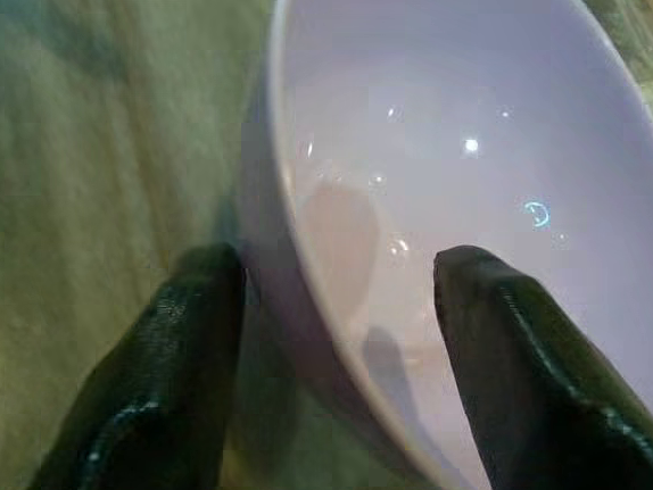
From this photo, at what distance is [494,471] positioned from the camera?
0.075m

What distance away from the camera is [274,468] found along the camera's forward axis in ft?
0.352

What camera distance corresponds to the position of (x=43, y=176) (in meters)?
0.113

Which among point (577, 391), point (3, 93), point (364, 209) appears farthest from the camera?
point (364, 209)

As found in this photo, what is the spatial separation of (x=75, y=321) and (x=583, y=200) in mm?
165

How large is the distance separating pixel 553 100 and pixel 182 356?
0.154 meters

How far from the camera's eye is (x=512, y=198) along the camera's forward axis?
16.8 centimetres

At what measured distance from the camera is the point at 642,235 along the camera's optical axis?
16.0cm

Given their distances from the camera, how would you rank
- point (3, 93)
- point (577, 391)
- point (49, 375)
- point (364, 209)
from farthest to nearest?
point (364, 209) → point (3, 93) → point (49, 375) → point (577, 391)

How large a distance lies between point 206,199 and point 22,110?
1.97 inches

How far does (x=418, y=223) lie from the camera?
0.508ft

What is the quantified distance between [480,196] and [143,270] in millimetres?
117

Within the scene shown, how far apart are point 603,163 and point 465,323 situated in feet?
0.380

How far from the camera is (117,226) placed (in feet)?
0.381

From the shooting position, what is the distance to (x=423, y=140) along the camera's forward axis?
0.553 ft

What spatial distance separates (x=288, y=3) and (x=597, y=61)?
0.118 m

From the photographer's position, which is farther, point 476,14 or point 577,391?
point 476,14

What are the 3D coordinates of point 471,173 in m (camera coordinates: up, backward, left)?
(0.027, -0.169, -0.054)

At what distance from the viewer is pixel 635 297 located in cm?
16.0

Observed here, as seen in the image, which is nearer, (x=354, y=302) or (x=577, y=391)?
(x=577, y=391)

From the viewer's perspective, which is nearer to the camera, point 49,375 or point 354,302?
point 49,375

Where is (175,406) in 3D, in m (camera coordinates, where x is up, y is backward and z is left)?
(-0.021, -0.060, 0.020)

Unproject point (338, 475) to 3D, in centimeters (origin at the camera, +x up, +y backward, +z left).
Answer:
(-5.7, -11.4, -0.3)
